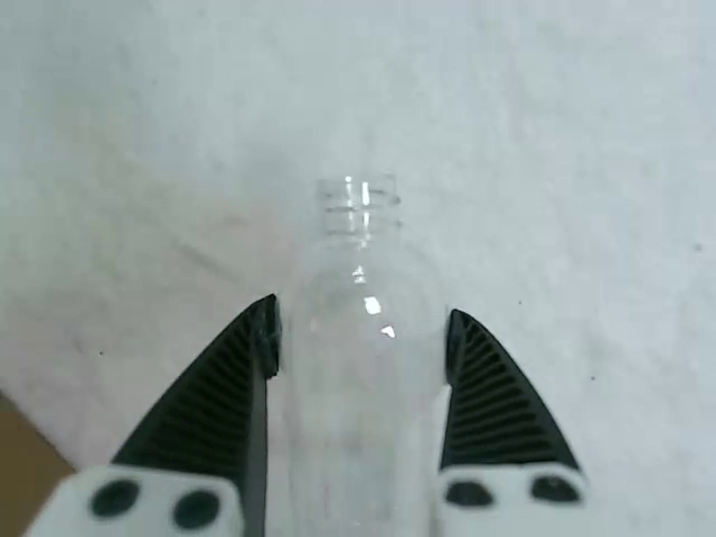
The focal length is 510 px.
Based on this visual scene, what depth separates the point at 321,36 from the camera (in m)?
0.166

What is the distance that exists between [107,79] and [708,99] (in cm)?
19.6

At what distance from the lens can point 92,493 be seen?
7.4 centimetres

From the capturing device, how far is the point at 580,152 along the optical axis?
16.1cm

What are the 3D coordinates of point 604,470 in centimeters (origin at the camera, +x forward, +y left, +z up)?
(17.9, -8.9, -7.3)

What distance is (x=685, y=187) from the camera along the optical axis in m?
0.158

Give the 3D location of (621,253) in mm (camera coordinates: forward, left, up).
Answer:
(165, -87, 3)

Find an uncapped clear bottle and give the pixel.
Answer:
(358,280)

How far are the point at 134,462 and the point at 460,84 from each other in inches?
5.46

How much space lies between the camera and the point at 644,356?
0.170 meters

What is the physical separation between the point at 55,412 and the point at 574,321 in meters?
0.204

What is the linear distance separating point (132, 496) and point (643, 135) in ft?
0.541

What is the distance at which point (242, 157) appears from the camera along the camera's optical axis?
7.00 inches

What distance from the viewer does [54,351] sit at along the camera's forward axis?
204mm

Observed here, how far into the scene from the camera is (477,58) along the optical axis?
161 mm
